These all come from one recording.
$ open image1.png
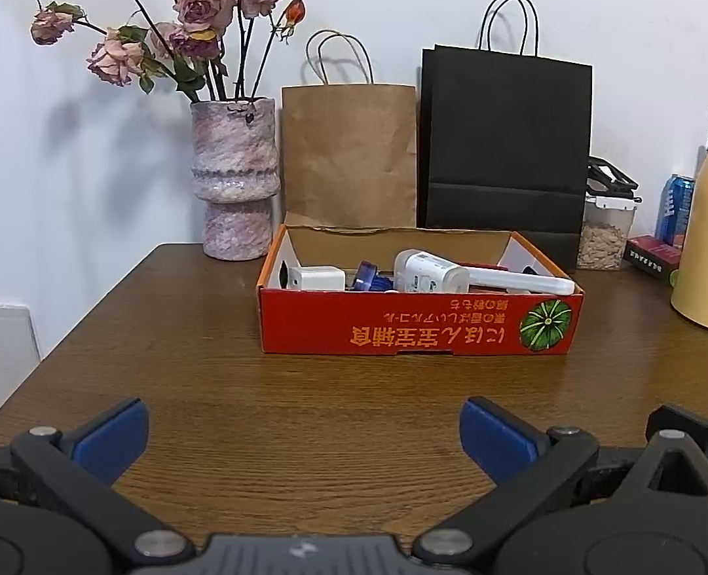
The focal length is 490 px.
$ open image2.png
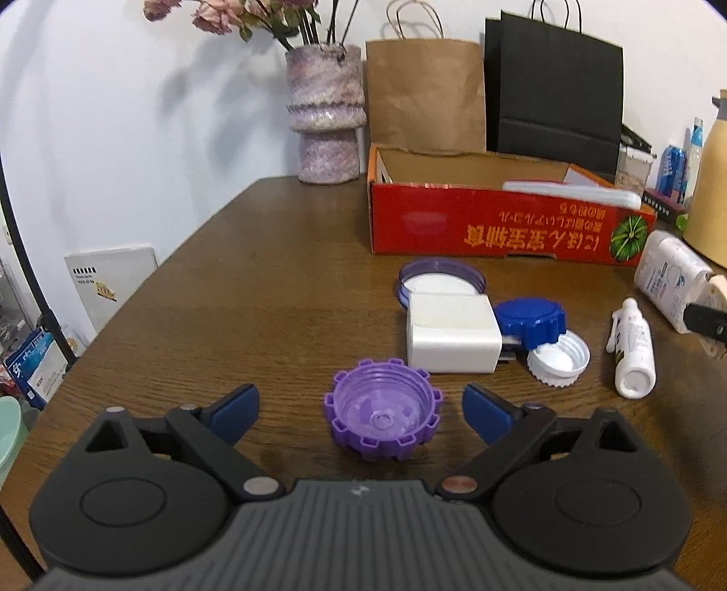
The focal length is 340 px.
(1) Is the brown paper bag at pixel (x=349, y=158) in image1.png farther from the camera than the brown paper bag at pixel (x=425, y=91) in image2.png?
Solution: Yes.
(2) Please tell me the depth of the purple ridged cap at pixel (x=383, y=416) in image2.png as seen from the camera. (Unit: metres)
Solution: Approximately 0.147 m.
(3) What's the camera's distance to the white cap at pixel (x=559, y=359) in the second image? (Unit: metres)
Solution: Approximately 0.172 m.
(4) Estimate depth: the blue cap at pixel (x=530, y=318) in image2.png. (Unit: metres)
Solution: Approximately 0.181 m.
